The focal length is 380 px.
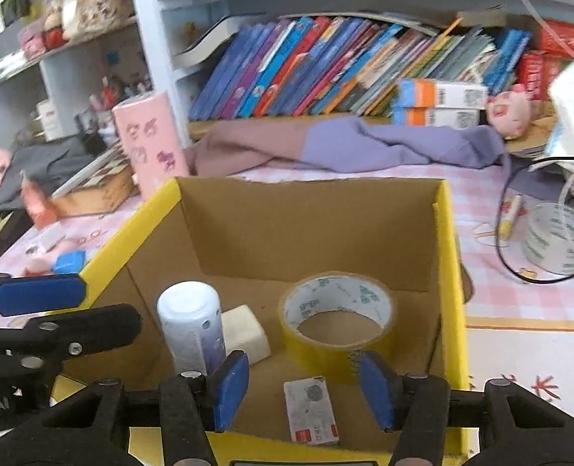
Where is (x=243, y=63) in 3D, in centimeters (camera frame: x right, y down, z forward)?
(-8.2, -31.4, 64.6)

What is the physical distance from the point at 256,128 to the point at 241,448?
530mm

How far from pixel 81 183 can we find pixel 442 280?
57.0cm

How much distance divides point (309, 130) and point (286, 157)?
0.170 feet

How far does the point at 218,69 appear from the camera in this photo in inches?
26.25

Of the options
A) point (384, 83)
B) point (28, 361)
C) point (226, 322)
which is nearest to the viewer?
point (28, 361)

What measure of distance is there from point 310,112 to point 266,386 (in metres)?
0.525

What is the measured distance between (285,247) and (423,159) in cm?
31.0

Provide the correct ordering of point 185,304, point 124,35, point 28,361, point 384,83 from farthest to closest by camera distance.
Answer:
point 124,35 > point 384,83 > point 185,304 > point 28,361

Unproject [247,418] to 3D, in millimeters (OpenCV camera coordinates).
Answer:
(-29, 129, 242)

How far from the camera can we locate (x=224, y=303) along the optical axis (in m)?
0.345

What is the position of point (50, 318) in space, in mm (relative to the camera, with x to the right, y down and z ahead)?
(-88, 29, 117)

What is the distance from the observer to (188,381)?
8.8 cm

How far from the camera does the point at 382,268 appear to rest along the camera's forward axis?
312 millimetres

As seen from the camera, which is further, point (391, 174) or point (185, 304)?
point (391, 174)

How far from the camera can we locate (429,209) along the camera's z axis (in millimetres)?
270

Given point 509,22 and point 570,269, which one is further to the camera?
point 509,22

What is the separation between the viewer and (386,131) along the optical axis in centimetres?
54.1

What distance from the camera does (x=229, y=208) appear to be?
32.4cm

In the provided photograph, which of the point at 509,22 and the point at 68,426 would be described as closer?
the point at 68,426

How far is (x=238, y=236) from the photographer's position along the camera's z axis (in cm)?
33.9

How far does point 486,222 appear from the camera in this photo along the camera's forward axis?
0.400 metres

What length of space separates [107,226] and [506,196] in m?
0.560
